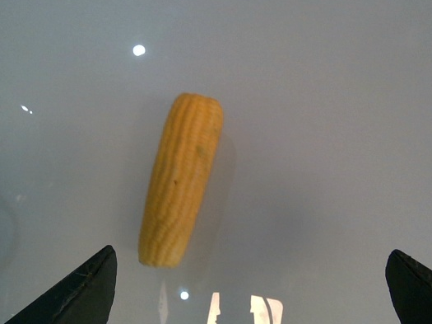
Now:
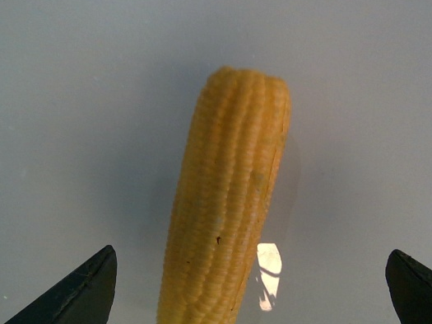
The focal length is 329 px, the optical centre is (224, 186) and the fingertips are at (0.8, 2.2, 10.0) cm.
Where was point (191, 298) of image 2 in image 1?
[158, 216]
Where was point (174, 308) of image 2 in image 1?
[149, 224]
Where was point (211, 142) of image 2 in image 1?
[173, 129]
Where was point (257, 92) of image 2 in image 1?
[200, 104]
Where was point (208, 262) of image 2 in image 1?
[169, 196]
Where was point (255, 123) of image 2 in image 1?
[198, 120]
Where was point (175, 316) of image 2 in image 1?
[149, 229]
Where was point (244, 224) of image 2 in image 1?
[191, 175]
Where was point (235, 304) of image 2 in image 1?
[186, 227]
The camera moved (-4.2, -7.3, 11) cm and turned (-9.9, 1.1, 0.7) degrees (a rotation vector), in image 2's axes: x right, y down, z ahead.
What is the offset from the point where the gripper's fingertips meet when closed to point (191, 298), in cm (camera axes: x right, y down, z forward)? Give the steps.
In image 1: (158, 216)
Lens distortion: small
Corrected for the turn = (158, 216) rotated by (9.9, -1.1, -0.7) degrees = (151, 160)
Shift in y = 160 − 298 = -138 px
Pixels from centre = 160 − 186 = -26 px
Depth = (focal length × move down − pixels from centre × move ahead) / shift = (329 × (-7.3) − (-26) × 11) / (-138) = (-2401.7 − (-286)) / (-138) = -2115.7 / (-138) = 15.3 cm
Right of the camera = (x − centre x) × depth / focal length = (191 − 224) × 15.3 / 329 = -1.5 cm
Down from the camera = (y − centre y) × depth / focal length = (298 − 186) × 15.3 / 329 = 5.2 cm
Offset = (right, down, depth) − fingertips = (-1.5, 5.2, 15.3) − (0.8, 2.2, 10.0) = (-2.3, 3.0, 5.3) cm
Between the fingers? no
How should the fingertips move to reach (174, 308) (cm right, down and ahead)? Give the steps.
In image 1: (149, 224)
Lens distortion: small
Corrected for the turn = (149, 224) rotated by (9.9, -1.1, -0.7) degrees = (143, 168)
Shift in y = 168 − 308 = -140 px
Pixels from centre = 168 − 186 = -18 px
Depth = (focal length × move down − pixels from centre × move ahead) / shift = (329 × (-7.3) − (-18) × 11) / (-140) = (-2401.7 − (-198)) / (-140) = -2203.7 / (-140) = 15.7 cm
Right of the camera = (x − centre x) × depth / focal length = (174 − 224) × 15.7 / 329 = -2.4 cm
Down from the camera = (y − centre y) × depth / focal length = (308 − 186) × 15.7 / 329 = 5.8 cm
Offset = (right, down, depth) − fingertips = (-2.4, 5.8, 15.7) − (0.8, 2.2, 10.0) = (-3.2, 3.6, 5.7) cm
Between the fingers? no
